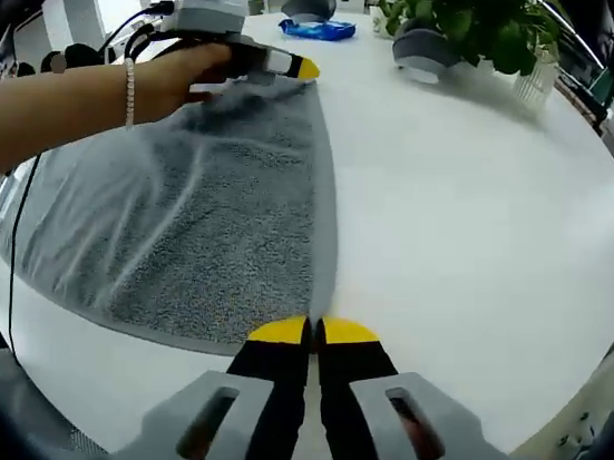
What depth would a depth sensor at the camera report for the grey towel located at (205, 209) (centimeters)? No need to be exact. Say it as you would aloud. -> Sixteen centimetres.
Which is the more faraway one, the white table located at (474, 198) or the point at (357, 335)? -> The white table located at (474, 198).
In this picture, how far from the camera is the point at (156, 186) (centimeters)? No need to be exact. Say it as you would aloud. -> Seventeen centimetres.
